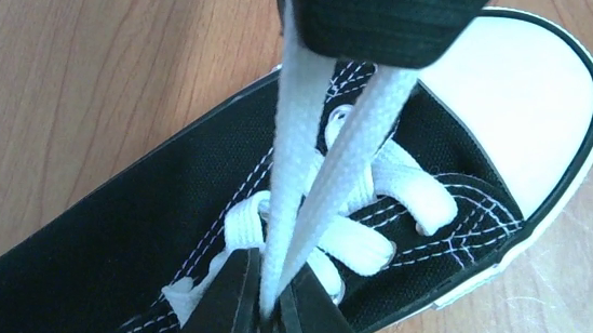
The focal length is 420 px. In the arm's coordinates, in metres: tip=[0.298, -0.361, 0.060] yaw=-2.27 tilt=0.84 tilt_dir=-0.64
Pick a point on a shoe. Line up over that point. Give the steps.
Shoe: at (498, 134)
Spot straight below the gripper: (267, 277)
Offset right in the picture ≈ 0.061 m
Offset up in the picture ≈ 0.037 m
Picture right, in the arm's axes = (cos(yaw), sin(yaw)) = (cos(-2.27), sin(-2.27)) = (-0.644, -0.765)
Picture up, in the arm's axes = (-sin(yaw), cos(yaw)) = (0.765, -0.644)
Move = offset right × picture right + offset up × picture up = 0.061 × (-0.644, -0.765) + 0.037 × (0.765, -0.644) = (-0.011, -0.070) m
New position = tip + move = (0.298, -0.361) + (-0.011, -0.070) = (0.287, -0.431) m
Distance to move = √((-0.011)² + (-0.070)²) = 0.071 m
Lined up before moving (within 0.02 m)? 0.071 ≥ 0.02, so no
